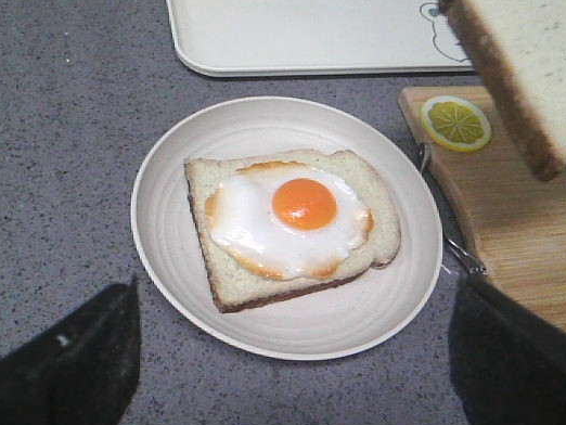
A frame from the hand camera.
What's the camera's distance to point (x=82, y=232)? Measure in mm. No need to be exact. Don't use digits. three hundred thirty-one millimetres
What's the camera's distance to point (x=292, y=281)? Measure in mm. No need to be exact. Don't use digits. three hundred fifteen millimetres
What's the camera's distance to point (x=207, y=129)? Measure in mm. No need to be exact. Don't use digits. three hundred seventy-four millimetres
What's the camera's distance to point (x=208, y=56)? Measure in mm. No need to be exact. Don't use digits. four hundred forty-one millimetres
